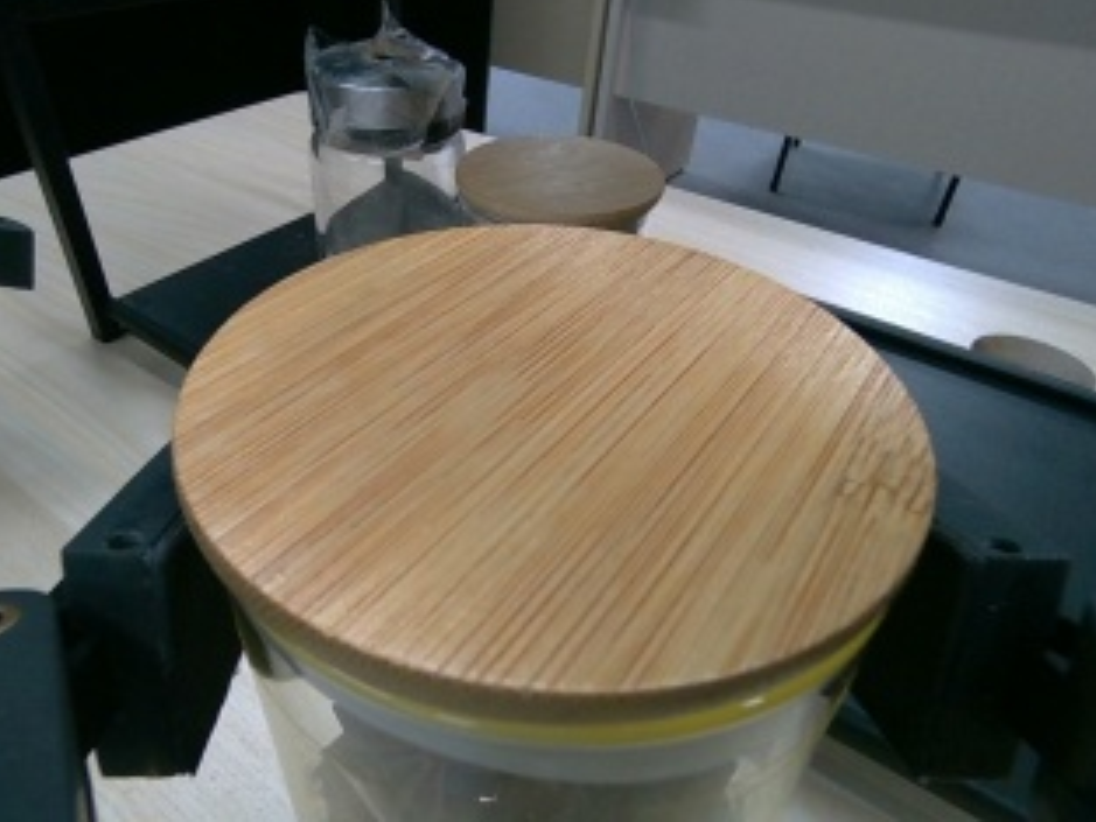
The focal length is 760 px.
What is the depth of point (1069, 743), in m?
0.061
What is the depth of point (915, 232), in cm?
193.7
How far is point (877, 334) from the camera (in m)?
0.327
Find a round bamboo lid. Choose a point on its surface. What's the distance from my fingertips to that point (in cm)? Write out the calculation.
Where the fingertips would meet: pixel (513, 461), depth ≈ 11.2 cm
Round bamboo lid: pixel (555, 456), depth ≈ 5.6 cm
Ahead = object depth - fingertip depth = 5.6 - 11.2 = -5.6 cm
Right of the fingertips ≈ -0.1 cm
Down from the fingertips ≈ -0.4 cm
Straight-line distance = √(ahead² + right² + down²) = √((-5.6)² + (-0.1)² + (-0.4)²) = 5.6 cm
